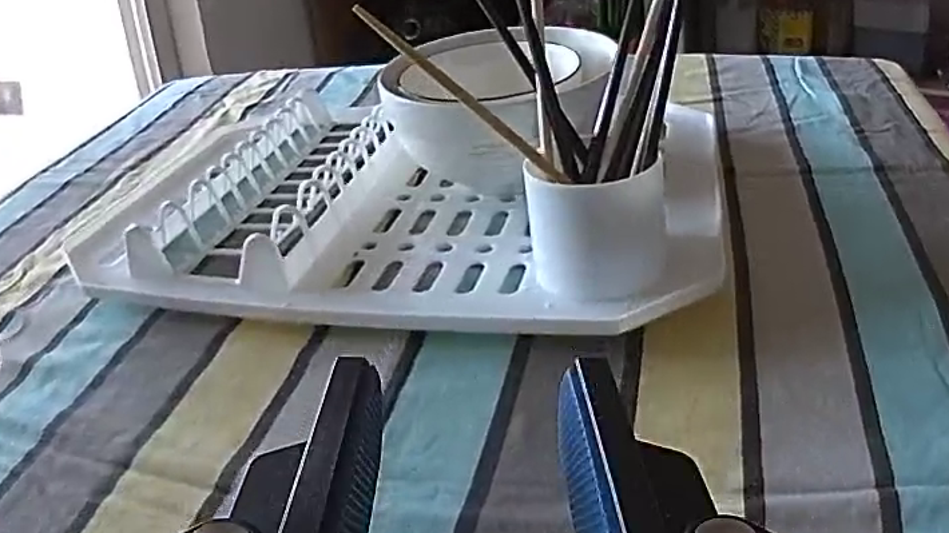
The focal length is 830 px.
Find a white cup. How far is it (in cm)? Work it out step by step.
Pixel: (599, 242)
Endpoints: (530, 235), (666, 226)
Apparent span = sqrt((666 - 530)^2 + (235 - 226)^2) = 136 px
Real span: about 6.5 cm
Depth = focal length * real span / apparent span = 830 * 6.5 / 136 = 39.7 cm
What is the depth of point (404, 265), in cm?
44.9
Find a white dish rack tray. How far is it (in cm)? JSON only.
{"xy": [338, 189], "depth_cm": 52.9}
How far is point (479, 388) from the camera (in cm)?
35.3
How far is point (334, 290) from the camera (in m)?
0.427
